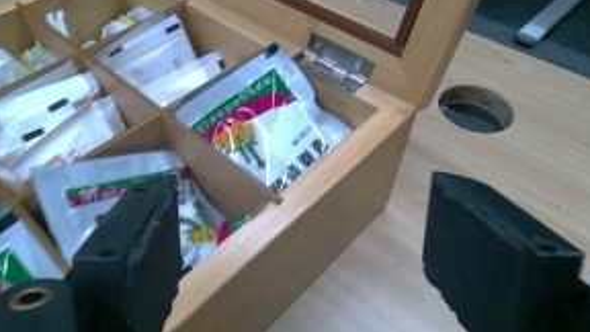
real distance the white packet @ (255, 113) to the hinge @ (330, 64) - 0.04 m
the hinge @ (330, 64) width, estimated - 0.02 m
